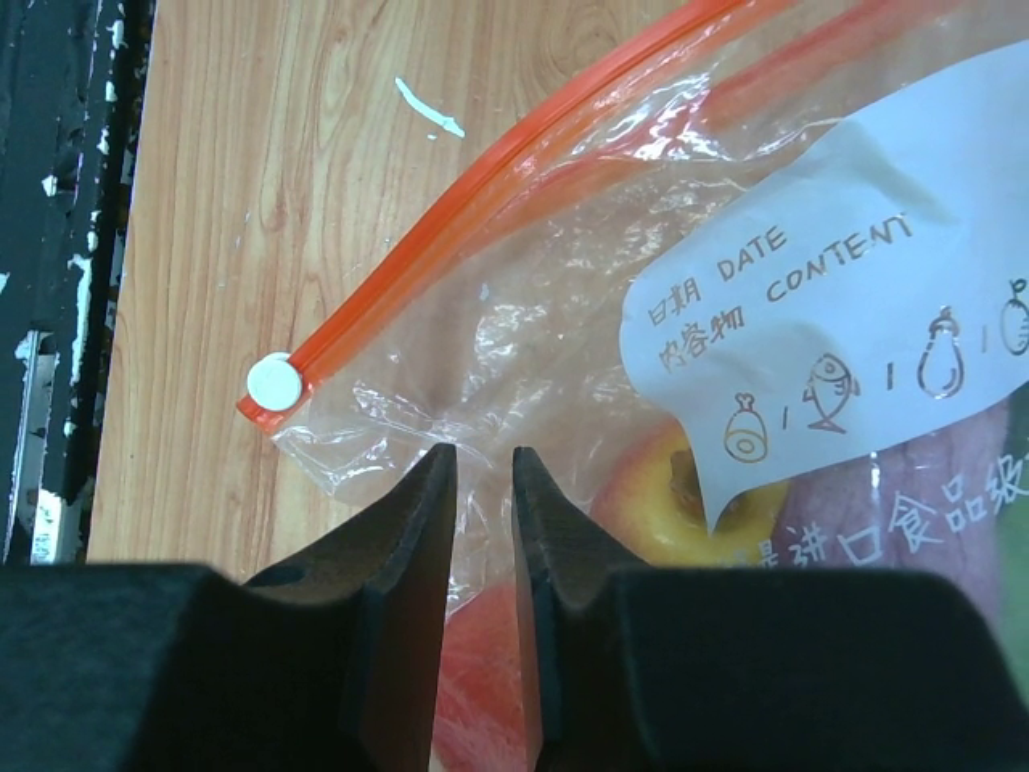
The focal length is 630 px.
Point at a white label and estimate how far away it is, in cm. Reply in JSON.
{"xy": [841, 317], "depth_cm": 9.9}
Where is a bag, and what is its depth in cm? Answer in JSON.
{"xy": [745, 240], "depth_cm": 11.0}
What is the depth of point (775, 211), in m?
0.107
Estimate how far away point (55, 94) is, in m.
0.239
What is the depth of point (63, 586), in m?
0.033
